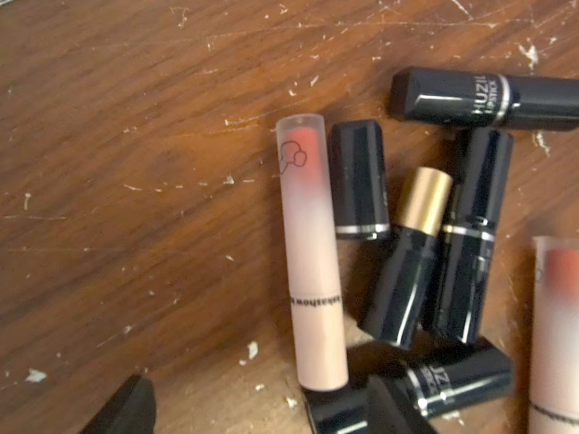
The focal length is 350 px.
Prompt: Are the gripper fingertips closer than 1 inch to the tube at pixel (309, 220)?
A. Yes
B. No
Response: B

